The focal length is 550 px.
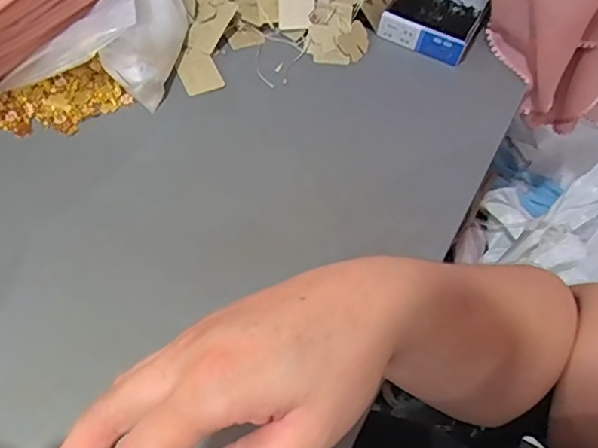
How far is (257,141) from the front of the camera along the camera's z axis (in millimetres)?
548

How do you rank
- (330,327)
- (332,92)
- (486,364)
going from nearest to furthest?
(330,327), (486,364), (332,92)

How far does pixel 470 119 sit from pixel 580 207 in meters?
0.358

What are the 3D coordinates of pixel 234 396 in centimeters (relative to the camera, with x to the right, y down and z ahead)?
(-2.2, 5.9, 18.4)

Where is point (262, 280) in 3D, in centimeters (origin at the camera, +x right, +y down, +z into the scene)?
(-3.2, 4.9, 47.4)

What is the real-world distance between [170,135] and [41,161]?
0.399ft

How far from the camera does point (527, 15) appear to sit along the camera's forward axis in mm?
625

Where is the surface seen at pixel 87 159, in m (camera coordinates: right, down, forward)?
(-0.200, -0.061, 0.514)

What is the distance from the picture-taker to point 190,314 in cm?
45.7

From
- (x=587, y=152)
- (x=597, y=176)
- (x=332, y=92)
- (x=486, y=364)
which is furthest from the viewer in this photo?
(x=587, y=152)

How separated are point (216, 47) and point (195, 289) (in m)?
0.285

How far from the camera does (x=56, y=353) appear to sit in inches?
16.68

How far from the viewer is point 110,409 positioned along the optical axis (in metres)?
0.203

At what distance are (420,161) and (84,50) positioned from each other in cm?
33.9

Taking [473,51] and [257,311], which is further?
[473,51]

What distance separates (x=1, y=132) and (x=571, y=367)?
0.509 m

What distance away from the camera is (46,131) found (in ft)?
1.721

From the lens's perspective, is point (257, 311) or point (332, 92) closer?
point (257, 311)

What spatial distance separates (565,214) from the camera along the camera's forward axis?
83.7 centimetres

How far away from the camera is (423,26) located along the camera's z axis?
62.3cm

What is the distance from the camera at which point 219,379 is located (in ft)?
0.607

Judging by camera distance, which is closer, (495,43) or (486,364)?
(486,364)

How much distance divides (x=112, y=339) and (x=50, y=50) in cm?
28.5
